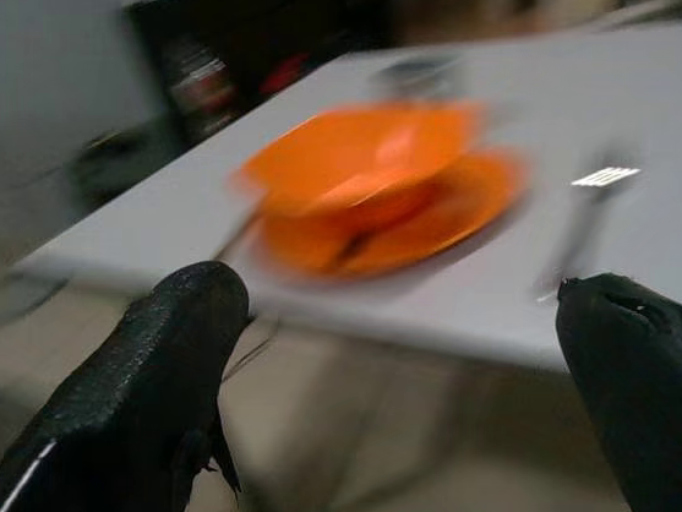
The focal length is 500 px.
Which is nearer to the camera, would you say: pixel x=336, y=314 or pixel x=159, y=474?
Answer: Pixel x=159, y=474.
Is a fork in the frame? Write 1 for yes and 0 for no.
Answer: 1
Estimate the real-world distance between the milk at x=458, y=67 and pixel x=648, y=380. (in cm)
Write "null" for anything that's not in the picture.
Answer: null
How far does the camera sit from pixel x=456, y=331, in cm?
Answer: 32.3 centimeters.
